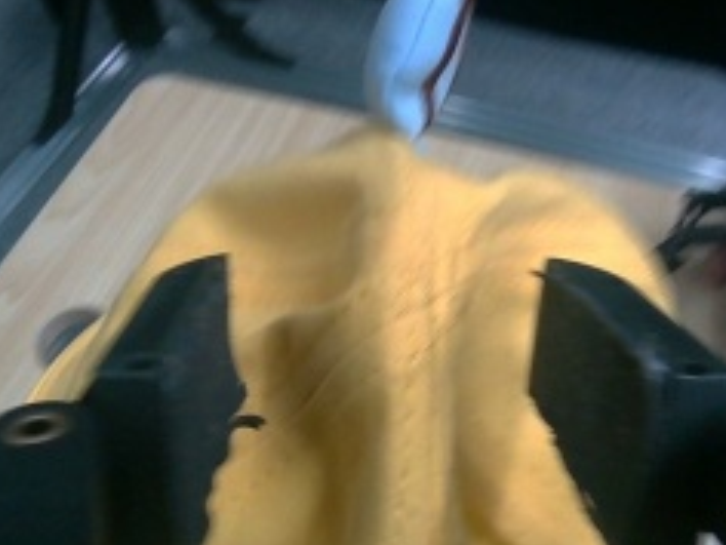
the spot at column 696, row 358 distance from viewpoint:
0.08 m
depth difference (the spot at column 613, row 143 farther than the spot at column 195, row 140):
0.80 m
farther target (the spot at column 712, row 93, the spot at column 103, row 220):
the spot at column 712, row 93
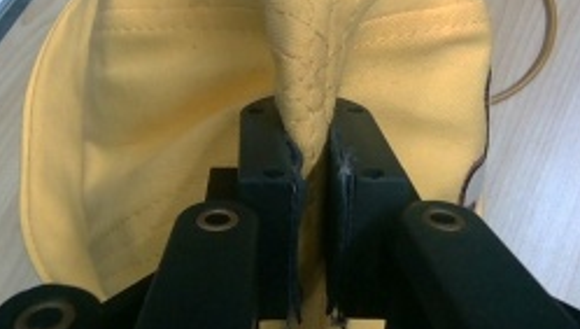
the spot at column 467, row 50 distance from viewpoint:
0.14 m
depth difference (the spot at column 548, row 115 farther than the spot at column 192, row 94):
0.23 m
farther target (the spot at column 196, row 208, the spot at column 534, row 183):
the spot at column 534, row 183
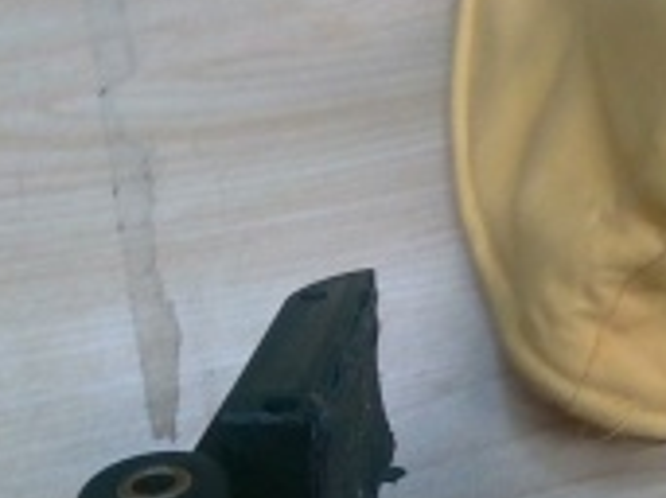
the spot at column 146, row 426 distance from viewpoint:
0.17 m
depth difference (the spot at column 555, row 138 farther than the spot at column 321, row 414):
0.08 m
farther target (the spot at column 430, row 243, the spot at column 126, row 75):
the spot at column 126, row 75
